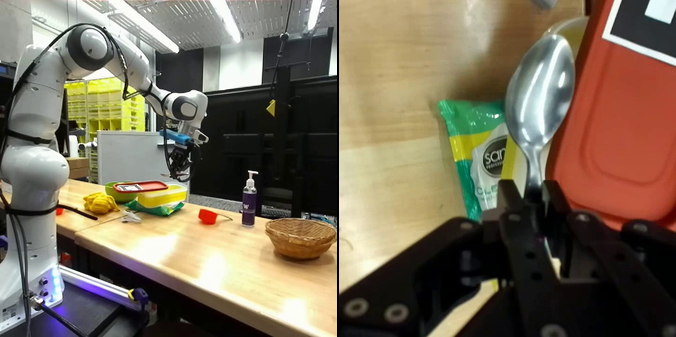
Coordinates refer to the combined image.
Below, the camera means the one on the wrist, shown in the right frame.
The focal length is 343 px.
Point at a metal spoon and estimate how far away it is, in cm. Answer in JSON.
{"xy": [541, 91], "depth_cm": 15.5}
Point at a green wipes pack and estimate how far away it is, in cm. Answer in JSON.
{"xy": [469, 122], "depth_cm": 28.8}
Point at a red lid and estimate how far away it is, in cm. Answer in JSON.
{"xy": [629, 140], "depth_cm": 24.7}
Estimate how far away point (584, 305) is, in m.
0.087
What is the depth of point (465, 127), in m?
0.291
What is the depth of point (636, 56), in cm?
23.4
